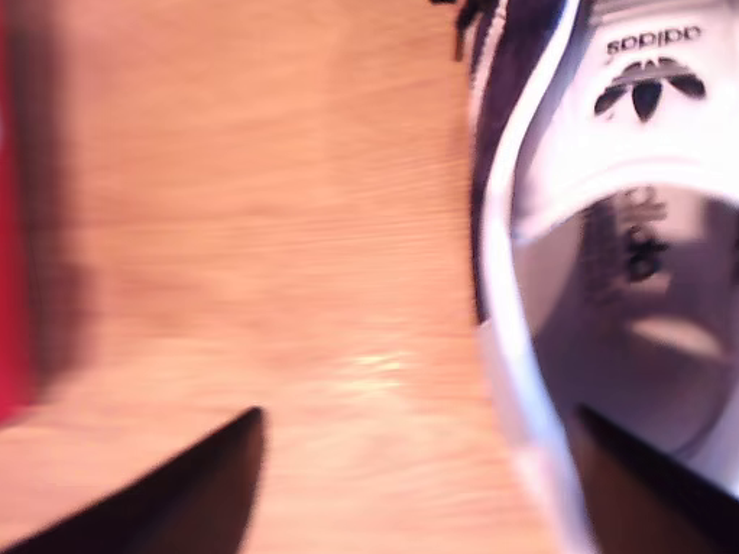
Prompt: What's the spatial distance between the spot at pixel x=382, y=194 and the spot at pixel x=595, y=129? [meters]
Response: They're about 0.111m apart.

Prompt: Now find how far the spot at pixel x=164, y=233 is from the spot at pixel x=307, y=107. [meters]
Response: It's about 0.077m.

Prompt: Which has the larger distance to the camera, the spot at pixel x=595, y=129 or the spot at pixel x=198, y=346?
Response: The spot at pixel x=198, y=346 is further away.

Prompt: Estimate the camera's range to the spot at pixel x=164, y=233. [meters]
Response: I'd say 0.267m.

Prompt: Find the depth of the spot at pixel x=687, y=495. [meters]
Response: I'd say 0.091m.

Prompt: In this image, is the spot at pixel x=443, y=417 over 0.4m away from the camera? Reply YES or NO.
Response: NO

